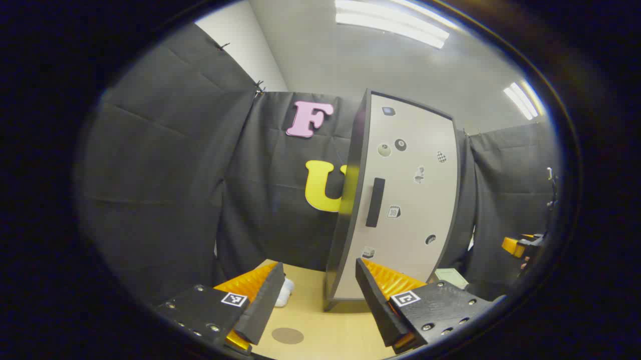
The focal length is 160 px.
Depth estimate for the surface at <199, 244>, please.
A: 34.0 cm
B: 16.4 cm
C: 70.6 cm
C
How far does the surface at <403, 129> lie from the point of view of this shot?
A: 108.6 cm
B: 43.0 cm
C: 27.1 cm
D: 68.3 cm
B
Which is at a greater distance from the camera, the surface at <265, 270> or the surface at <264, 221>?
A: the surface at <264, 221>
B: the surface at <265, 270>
A
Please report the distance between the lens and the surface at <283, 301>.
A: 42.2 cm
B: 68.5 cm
A
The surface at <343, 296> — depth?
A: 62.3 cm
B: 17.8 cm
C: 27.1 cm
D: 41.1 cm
D
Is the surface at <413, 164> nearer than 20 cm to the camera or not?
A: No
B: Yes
A
